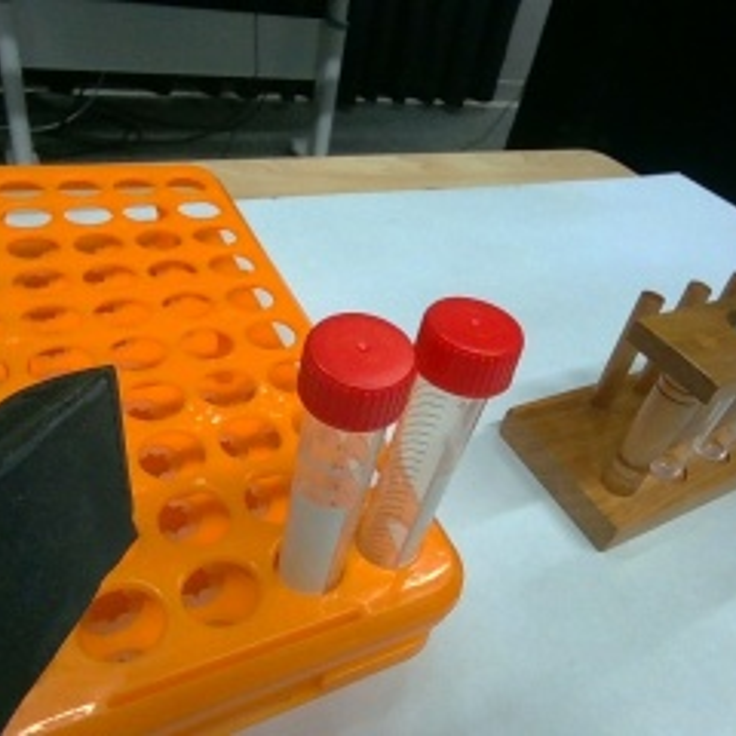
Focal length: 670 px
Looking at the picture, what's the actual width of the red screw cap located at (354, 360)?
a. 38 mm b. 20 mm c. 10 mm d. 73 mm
b
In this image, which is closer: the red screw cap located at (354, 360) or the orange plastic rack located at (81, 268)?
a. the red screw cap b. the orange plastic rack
a
